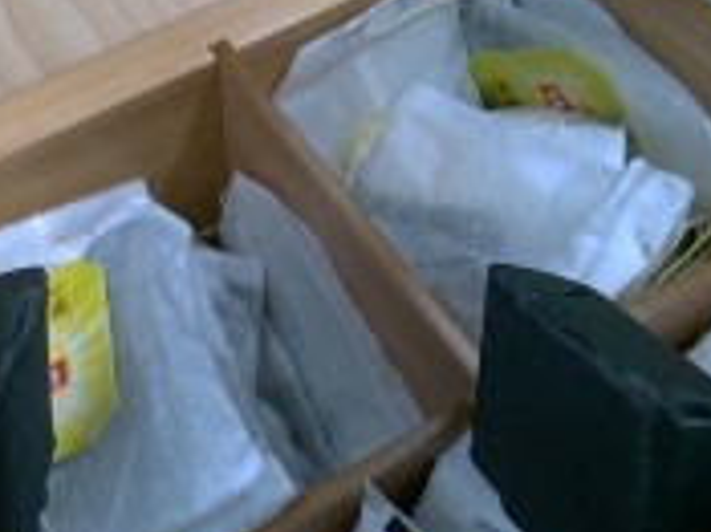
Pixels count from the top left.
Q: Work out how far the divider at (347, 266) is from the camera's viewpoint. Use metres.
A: 0.133 m.
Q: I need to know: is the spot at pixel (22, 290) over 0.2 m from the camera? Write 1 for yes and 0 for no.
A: 0
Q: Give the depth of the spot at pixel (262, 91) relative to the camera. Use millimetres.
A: 139 mm.
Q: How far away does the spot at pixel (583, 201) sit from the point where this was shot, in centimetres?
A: 13.2 cm.
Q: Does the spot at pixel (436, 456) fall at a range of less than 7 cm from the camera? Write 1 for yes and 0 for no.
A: 0
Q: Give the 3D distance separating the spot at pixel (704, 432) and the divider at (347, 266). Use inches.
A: 2.8 in.
